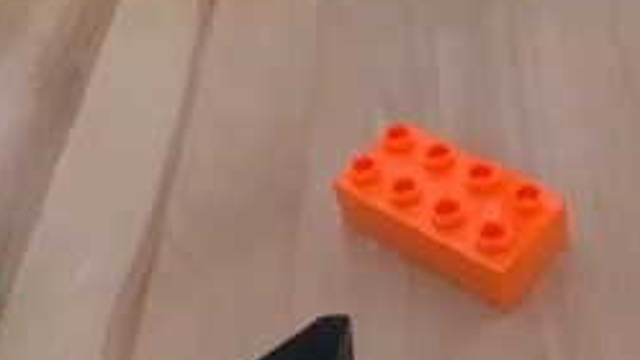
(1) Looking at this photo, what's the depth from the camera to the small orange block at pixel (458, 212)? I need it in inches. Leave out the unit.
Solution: 8.9
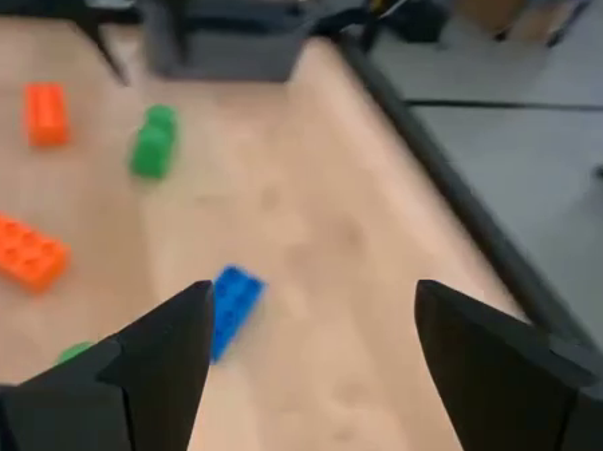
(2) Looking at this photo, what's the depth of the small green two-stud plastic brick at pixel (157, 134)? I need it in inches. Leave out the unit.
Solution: 14.0
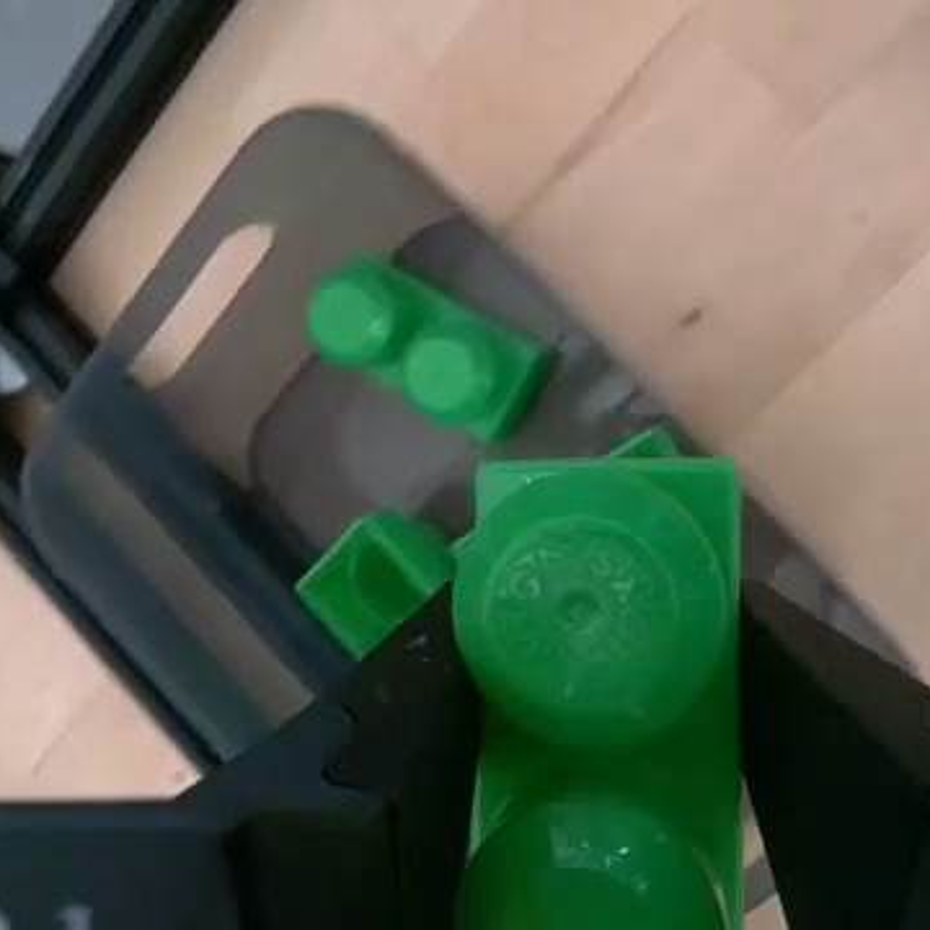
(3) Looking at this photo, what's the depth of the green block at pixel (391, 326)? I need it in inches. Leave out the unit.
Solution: 8.7
